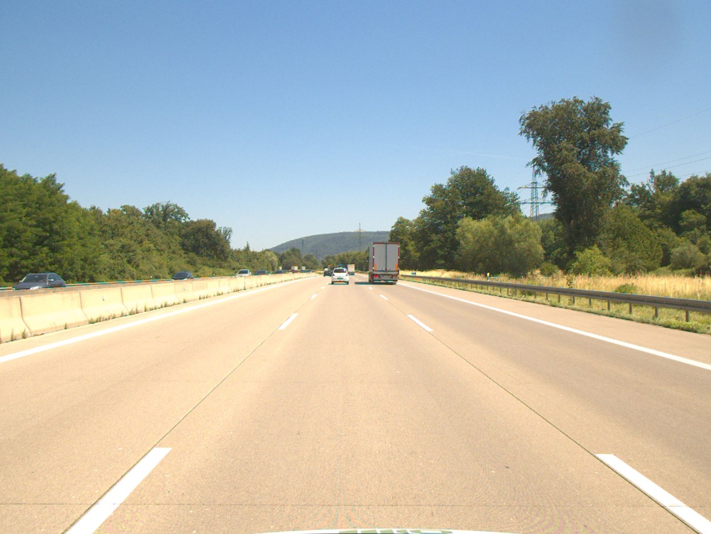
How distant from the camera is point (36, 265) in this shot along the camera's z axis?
67.4 meters

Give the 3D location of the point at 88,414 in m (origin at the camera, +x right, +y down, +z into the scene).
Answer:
(-2.73, 1.44, 7.36)

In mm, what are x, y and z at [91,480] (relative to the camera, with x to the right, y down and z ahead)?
(-1893, 1457, 5159)

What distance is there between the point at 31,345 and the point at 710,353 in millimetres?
12791

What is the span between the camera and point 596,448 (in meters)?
6.14

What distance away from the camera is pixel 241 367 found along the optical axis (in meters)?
10.9

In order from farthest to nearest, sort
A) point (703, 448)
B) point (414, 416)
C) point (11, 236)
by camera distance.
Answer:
point (11, 236) → point (414, 416) → point (703, 448)

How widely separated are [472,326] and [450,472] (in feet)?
45.4

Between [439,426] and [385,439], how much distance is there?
77 centimetres

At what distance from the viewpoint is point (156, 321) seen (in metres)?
20.0

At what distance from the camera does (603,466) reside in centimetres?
549

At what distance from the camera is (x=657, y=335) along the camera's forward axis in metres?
16.9

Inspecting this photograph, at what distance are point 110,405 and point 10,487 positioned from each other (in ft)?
9.73

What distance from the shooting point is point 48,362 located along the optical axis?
11389 mm

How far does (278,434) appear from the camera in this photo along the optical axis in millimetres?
6706

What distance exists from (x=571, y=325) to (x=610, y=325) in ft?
3.60

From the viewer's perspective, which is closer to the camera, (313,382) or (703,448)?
(703,448)

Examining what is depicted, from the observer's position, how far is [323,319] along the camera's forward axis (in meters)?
20.7

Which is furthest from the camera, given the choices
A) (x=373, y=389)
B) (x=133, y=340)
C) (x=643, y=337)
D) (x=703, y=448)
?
(x=643, y=337)

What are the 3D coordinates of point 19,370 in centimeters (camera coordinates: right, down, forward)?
(-489, 144, 1046)

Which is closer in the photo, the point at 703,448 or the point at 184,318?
the point at 703,448

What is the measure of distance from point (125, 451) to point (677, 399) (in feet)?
20.6

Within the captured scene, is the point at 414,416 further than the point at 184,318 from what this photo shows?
No
